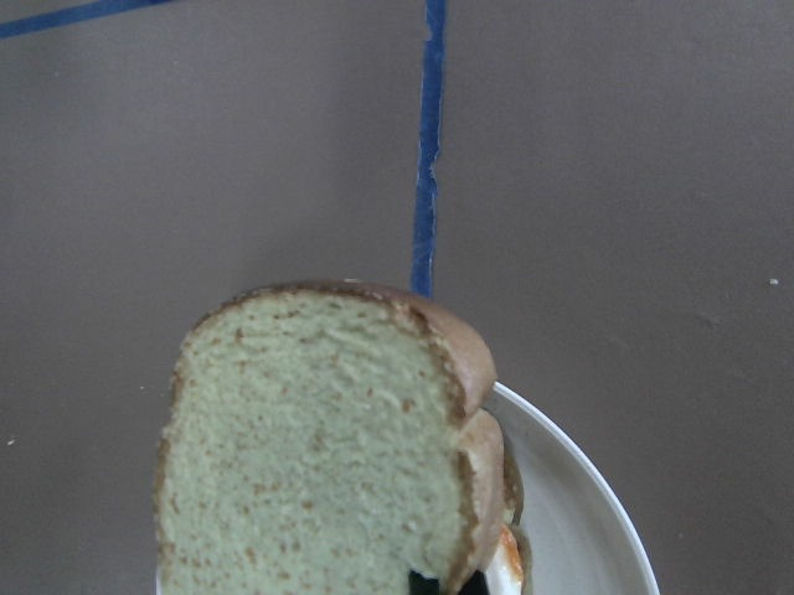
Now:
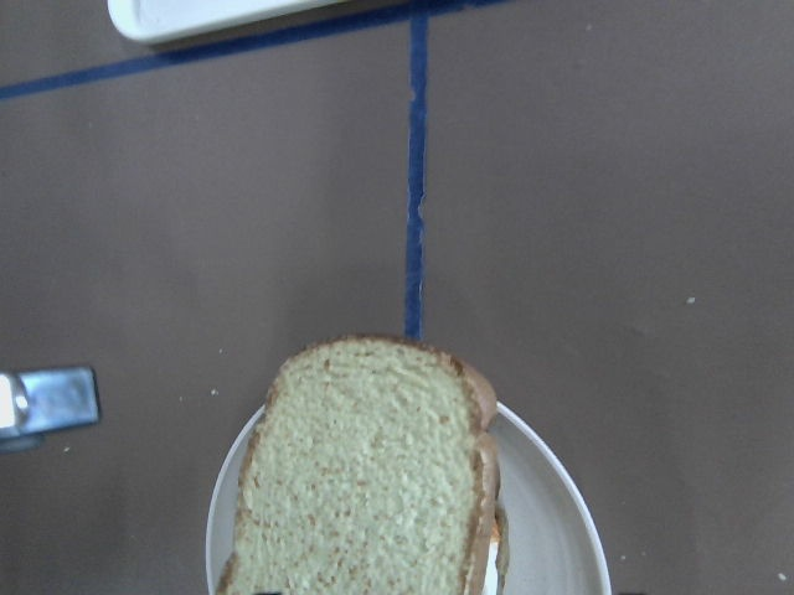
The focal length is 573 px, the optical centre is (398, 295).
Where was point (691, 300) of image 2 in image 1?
[774, 282]
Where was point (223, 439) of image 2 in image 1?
hidden
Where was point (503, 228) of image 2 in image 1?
[534, 191]
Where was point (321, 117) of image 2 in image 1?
[319, 60]
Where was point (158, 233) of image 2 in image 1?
[125, 197]
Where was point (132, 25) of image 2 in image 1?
out of view
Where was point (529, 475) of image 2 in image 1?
[561, 497]
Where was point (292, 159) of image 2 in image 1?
[282, 110]
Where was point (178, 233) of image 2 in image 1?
[147, 197]
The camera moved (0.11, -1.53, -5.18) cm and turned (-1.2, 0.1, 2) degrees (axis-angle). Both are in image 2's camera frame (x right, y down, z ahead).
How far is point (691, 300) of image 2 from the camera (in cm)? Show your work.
Match in image 1: (774, 282)
Lens distortion: small
Corrected for the turn = (774, 282) rotated by (1.2, -0.1, -2) degrees = (772, 257)
Shift in x = 772 − 691 = 81 px
Pixels from centre = 772 − 398 = 374 px
Depth = (focal length × move right − pixels from centre × move ahead) / shift = (573 × 0.11 − 374 × (-5.18)) / 81 = (63.03 − (-1937.32)) / 81 = 2000.35 / 81 = 24.7 cm
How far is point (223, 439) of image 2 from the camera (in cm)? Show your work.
Match in image 1: hidden, so can't triangulate
Estimated depth ≈ 33.2 cm
